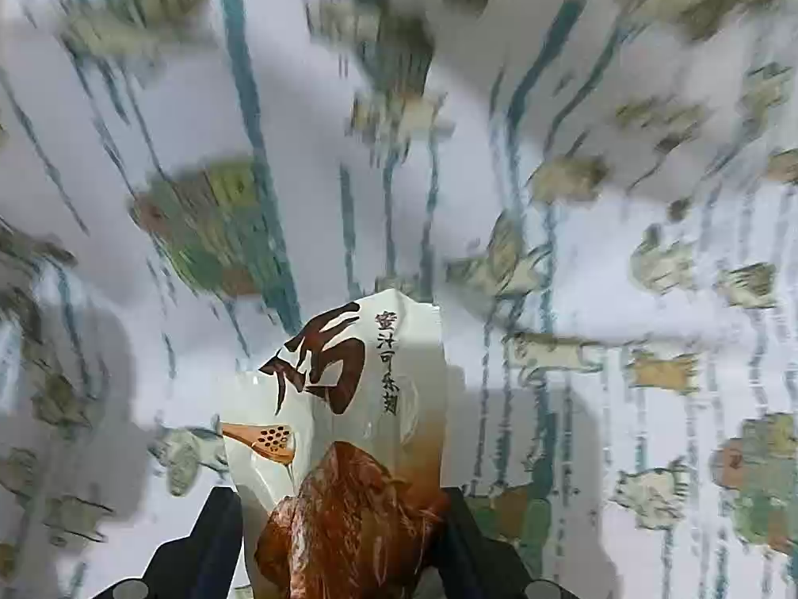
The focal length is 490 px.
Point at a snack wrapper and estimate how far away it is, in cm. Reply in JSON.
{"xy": [334, 431], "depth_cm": 10.3}
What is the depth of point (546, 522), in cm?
22.0
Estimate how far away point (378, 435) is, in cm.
10.3
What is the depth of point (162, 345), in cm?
27.3
